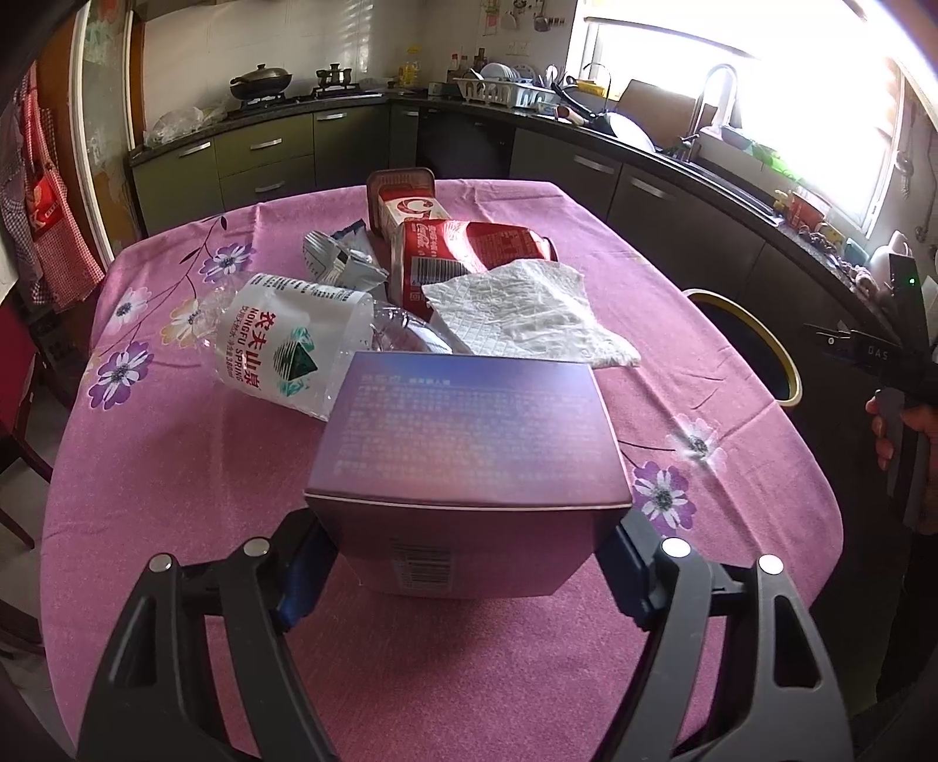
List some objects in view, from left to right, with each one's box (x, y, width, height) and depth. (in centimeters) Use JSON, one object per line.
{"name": "clear plastic bottle", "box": [193, 273, 181, 147], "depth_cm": 15.2}
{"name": "clear plastic bottle", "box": [372, 301, 81, 53], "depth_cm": 16.4}
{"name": "red snack box", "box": [388, 219, 168, 100], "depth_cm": 21.4}
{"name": "white paper napkin", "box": [423, 259, 217, 109], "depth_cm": 19.2}
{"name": "white dish rack", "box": [453, 78, 106, 31], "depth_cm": 111.9}
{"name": "wooden cutting board", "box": [615, 79, 101, 69], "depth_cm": 90.3}

